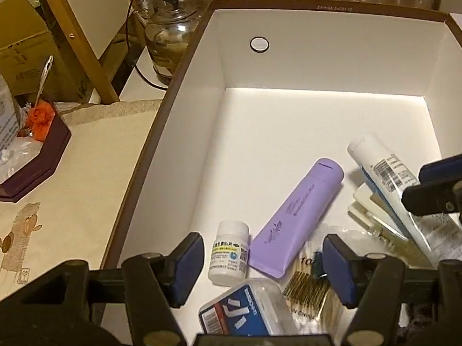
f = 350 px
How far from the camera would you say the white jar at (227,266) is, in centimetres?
24.4

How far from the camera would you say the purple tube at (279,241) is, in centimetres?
26.4

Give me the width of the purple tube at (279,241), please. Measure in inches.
1.3

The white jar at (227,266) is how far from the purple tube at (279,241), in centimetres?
4.6

